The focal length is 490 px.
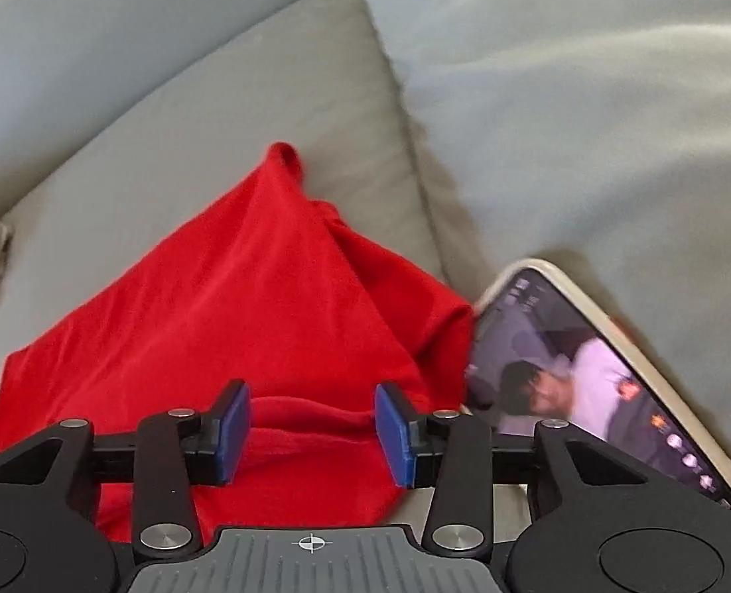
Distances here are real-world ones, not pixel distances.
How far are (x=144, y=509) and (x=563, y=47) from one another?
249 millimetres

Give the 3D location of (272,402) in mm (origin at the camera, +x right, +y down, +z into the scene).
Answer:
(-43, 50, 227)

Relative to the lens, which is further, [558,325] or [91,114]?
[91,114]

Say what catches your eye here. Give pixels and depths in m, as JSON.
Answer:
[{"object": "phone", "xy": [604, 381], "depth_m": 0.180}]

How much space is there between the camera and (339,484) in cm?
21.6

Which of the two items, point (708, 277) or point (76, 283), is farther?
point (76, 283)

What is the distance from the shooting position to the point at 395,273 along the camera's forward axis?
0.805 feet

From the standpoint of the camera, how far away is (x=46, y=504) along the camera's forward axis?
0.058 metres

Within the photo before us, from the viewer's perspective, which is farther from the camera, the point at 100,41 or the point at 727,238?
the point at 100,41

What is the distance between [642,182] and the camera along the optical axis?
0.177 meters

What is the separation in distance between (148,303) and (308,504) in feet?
0.716

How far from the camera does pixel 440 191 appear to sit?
11.00 inches

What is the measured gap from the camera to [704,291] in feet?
0.518

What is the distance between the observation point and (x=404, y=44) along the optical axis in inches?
12.55

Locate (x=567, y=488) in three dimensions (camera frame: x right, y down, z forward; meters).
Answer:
(0.033, 0.031, 0.072)

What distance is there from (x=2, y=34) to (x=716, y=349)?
78.6 cm

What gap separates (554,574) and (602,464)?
34 mm

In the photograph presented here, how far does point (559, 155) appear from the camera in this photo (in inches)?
8.16
